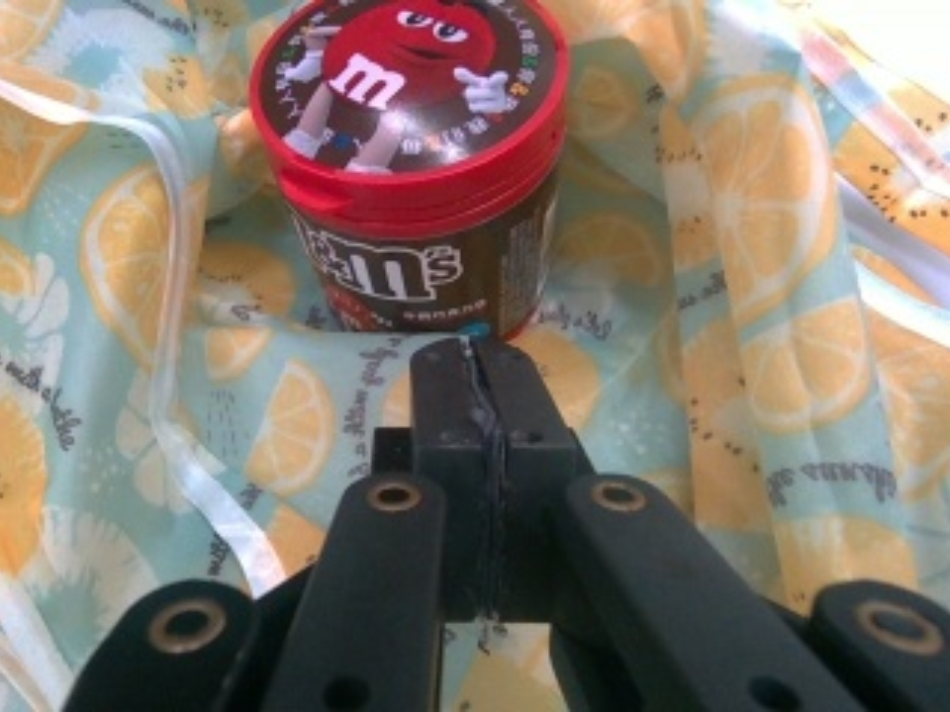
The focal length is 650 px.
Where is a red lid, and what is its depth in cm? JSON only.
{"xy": [411, 87], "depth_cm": 12.1}
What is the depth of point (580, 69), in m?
0.14
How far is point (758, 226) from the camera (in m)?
0.12
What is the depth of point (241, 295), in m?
0.18
